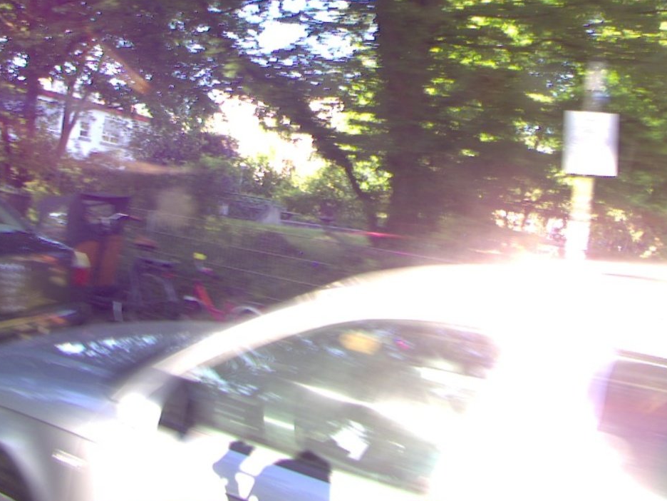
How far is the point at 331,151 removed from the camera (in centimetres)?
856

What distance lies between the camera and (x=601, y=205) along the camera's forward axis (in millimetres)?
8336

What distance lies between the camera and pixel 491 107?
823 centimetres

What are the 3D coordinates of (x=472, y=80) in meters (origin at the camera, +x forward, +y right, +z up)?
(8.59, 1.64, 1.97)

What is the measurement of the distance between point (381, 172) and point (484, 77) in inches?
59.3

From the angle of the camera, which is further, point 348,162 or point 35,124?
point 35,124

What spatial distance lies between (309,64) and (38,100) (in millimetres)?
5579

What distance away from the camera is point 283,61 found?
10.2 metres

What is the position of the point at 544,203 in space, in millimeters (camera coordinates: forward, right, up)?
(8545, 2438, 549)

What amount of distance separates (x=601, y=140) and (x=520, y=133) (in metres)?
2.47

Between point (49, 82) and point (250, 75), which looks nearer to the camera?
point (250, 75)

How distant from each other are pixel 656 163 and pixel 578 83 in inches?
46.4

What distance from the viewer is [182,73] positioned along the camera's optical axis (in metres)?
11.0

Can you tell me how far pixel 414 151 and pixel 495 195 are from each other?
163 centimetres

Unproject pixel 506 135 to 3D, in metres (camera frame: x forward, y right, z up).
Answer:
(7.59, 1.79, 1.18)

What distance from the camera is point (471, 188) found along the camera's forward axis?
8152mm

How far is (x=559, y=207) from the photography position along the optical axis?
867 centimetres

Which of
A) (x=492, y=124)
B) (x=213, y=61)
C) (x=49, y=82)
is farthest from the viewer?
(x=49, y=82)

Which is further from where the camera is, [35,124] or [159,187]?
[35,124]

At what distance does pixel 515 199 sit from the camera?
9650mm

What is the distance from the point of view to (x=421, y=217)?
8.09 meters

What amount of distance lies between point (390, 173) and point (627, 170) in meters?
2.63

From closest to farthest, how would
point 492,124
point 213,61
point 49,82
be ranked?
point 492,124 < point 213,61 < point 49,82
